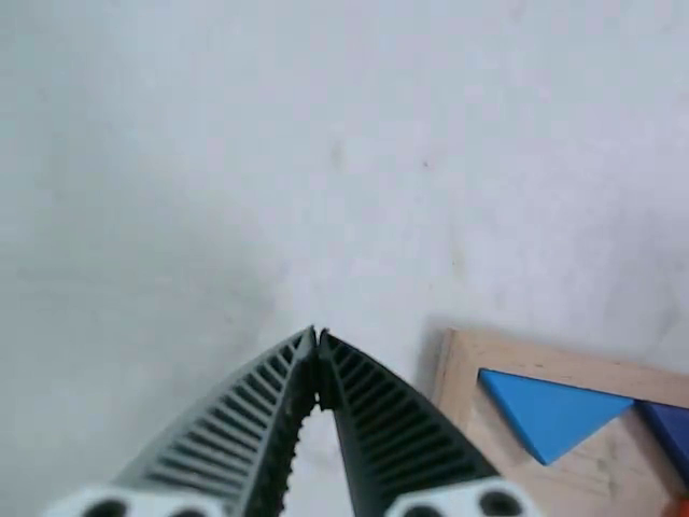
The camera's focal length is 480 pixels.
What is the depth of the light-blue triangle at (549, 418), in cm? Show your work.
Real span ≈ 2.3 cm
Endpoints: (541, 463), (557, 384)
Span in the image = √((557 - 541)² + (463 - 384)²) = 81 px
Depth = focal length × real span / span in the image = 480 × 2.3 / 81 = 13.6 cm
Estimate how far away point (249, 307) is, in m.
0.15
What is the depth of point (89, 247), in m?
0.15
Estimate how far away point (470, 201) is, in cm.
15.3
